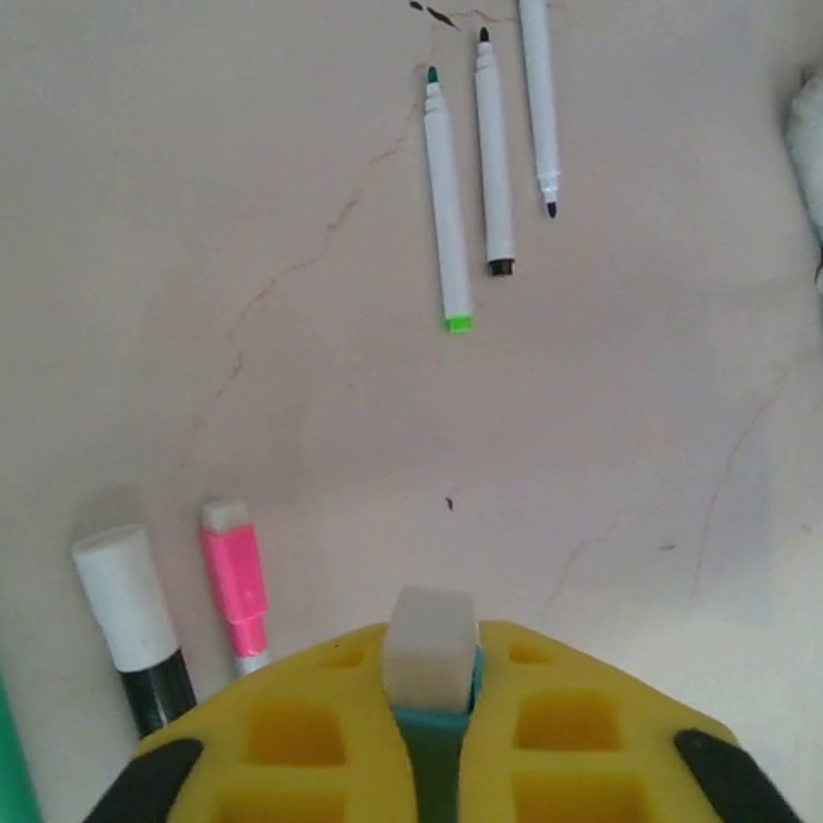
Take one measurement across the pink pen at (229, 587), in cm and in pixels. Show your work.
Physical size ≈ 1.3 cm
Endpoints: (212, 592), (262, 580)
Apparent size = √((262 − 212)² + (592 − 580)²) = 51 px
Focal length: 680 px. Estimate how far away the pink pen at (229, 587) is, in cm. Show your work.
Depth = focal length × physical size / apparent size = 680 × 1.3 / 51 = 17.3 cm
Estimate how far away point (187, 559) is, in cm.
17.6
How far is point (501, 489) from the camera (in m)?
0.25
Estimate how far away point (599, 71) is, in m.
0.29
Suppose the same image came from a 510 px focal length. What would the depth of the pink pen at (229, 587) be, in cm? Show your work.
Depth = focal length × physical size / apparent size = 510 × 1.3 / 51 = 13.0 cm
